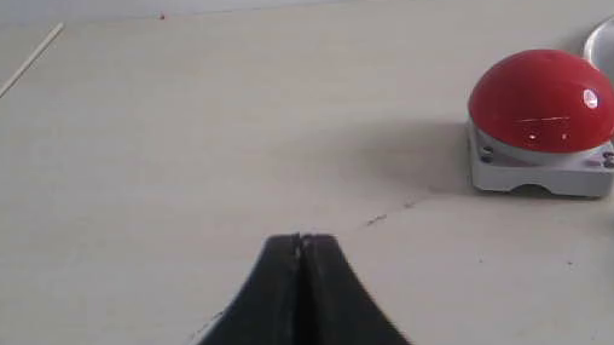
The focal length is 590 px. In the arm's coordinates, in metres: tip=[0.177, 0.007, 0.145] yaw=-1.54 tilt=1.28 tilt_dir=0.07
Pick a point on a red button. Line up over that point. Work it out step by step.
Red button: at (544, 101)
Going straight down, the gripper lands: below the image
Gap right in the image ≈ 0.133 m
Gap up in the image ≈ 0.218 m
Image right, in the arm's axes = (cos(yaw), sin(yaw)) = (cos(-1.54), sin(-1.54)) = (0.031, -1.000)
Image up, in the arm's axes = (-sin(yaw), cos(yaw)) = (1.000, 0.031)
Move = gap right × image right + gap up × image up = 0.133 × (0.031, -1.000) + 0.218 × (1.000, 0.031) = (0.222, -0.126) m
Goal = tip + move = (0.177, 0.007) + (0.222, -0.126) = (0.399, -0.119) m
Distance to move = √(0.222² + (-0.126)²) = 0.255 m
Lined up before moving (within 0.02 m)? 0.255 ≥ 0.02, so no
